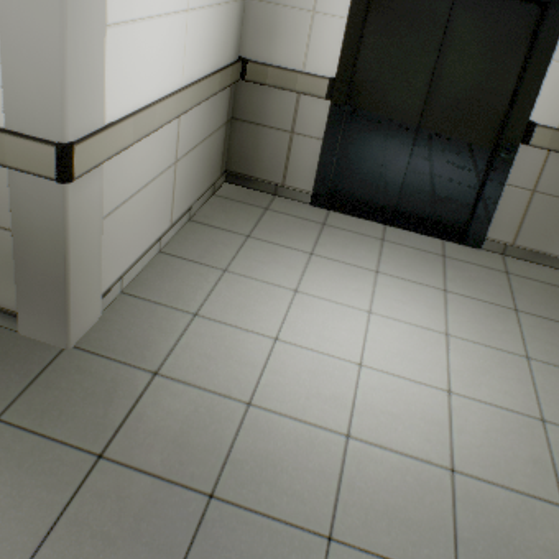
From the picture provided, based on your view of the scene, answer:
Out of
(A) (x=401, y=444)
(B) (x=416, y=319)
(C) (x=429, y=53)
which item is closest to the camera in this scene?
(A) (x=401, y=444)

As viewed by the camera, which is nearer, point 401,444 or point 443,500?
point 443,500

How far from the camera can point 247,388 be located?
9.31 feet

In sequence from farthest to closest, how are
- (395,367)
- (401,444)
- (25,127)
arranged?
(395,367) → (401,444) → (25,127)

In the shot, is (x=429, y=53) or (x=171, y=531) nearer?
(x=171, y=531)

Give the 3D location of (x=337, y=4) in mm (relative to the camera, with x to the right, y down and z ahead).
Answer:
(443, -2079, 3663)

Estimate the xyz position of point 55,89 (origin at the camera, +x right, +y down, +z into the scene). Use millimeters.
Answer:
(-917, -779, 2067)

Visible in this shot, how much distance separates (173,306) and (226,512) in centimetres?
128

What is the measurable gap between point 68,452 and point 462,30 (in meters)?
3.64

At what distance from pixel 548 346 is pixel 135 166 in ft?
9.28

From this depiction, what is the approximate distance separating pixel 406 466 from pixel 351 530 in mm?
436

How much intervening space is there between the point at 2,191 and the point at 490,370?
2.82 meters

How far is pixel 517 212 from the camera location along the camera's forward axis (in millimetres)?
4196

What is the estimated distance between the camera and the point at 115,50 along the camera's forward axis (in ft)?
7.72

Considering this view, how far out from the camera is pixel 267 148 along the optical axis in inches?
175

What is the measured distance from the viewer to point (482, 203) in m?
4.19

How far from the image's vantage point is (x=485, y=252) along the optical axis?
440cm

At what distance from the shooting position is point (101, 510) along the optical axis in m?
2.25

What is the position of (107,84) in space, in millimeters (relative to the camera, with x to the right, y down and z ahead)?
(-816, -927, 2390)

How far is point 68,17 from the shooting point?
1.91 metres

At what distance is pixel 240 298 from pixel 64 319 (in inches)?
42.1

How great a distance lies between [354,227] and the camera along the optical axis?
14.4ft

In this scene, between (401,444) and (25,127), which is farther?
(401,444)
